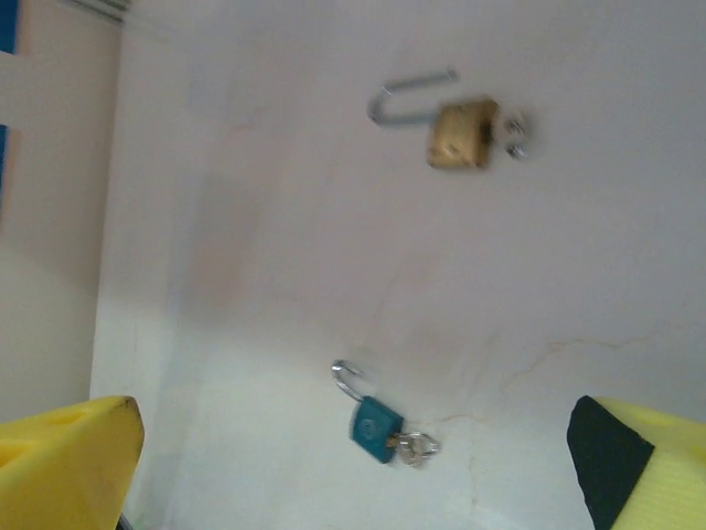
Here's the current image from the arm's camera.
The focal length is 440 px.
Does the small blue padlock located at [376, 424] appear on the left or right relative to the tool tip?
Right.

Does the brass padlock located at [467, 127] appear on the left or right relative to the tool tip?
Right.

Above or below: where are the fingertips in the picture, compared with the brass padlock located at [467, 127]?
Below.

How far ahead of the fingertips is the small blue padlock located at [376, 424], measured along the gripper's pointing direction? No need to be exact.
0.09 m.

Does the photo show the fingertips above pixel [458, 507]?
Yes.

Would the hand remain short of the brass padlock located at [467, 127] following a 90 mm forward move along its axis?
Yes.

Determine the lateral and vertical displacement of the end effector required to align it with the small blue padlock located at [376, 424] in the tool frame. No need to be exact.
Right by 0.01 m / down by 0.10 m.

